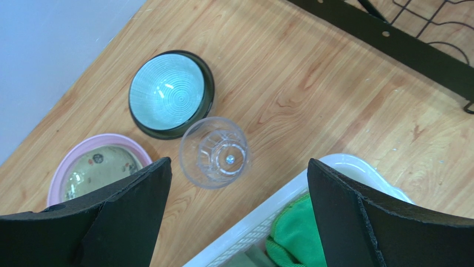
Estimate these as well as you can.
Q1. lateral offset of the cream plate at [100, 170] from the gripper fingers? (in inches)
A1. 9.1 left

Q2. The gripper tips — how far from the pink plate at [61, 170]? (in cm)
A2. 37.9

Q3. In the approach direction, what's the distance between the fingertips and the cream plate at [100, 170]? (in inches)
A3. 5.0

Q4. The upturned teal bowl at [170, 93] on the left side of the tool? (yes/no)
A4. Yes.

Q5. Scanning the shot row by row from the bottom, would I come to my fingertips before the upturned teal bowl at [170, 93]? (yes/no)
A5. Yes.

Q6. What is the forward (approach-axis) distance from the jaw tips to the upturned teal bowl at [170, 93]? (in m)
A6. 0.210

